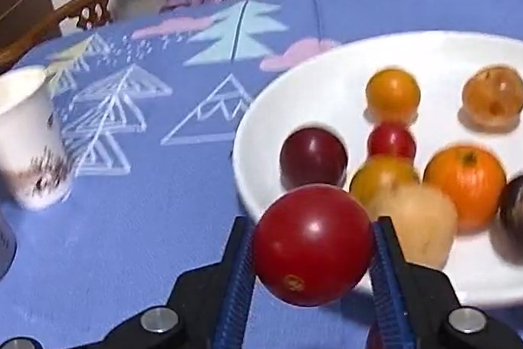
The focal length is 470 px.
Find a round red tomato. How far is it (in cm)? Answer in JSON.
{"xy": [311, 248], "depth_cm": 10.3}
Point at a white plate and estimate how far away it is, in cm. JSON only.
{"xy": [324, 90], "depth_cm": 34.7}
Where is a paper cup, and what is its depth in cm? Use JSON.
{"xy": [9, 113], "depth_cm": 25.6}
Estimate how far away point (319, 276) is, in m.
0.103
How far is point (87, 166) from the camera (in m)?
0.335
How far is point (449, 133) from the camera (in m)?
0.311
